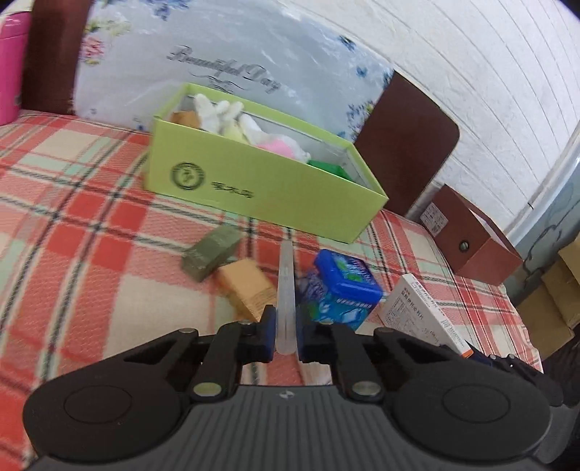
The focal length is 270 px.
the blue tub seen at 344,286 or the translucent white plastic case seen at 286,286 nearer camera: the translucent white plastic case
the olive box seen at 212,252 or the open green box seen at 261,181 nearer camera: the olive box
the gold box seen at 248,290 or the surface at 488,277 nearer camera: the gold box seen at 248,290
the surface at 119,118 or the surface at 366,159 nearer camera: the surface at 119,118
the surface at 213,253 or the surface at 373,36 nearer camera: the surface at 213,253
